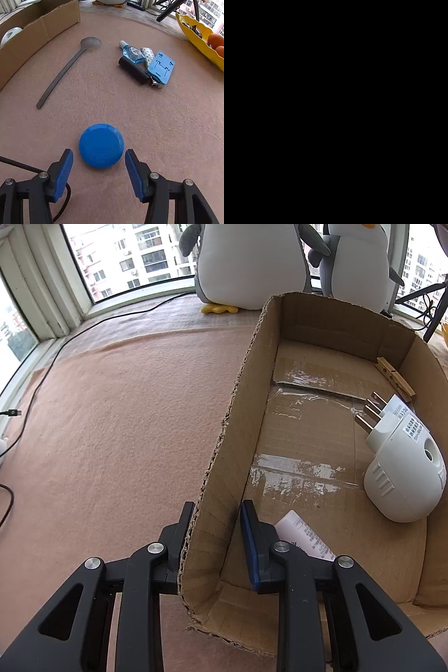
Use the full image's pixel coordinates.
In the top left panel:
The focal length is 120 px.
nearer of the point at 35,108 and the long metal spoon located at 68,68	The point at 35,108.
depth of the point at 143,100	6.6 inches.
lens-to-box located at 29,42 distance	6.0 inches.
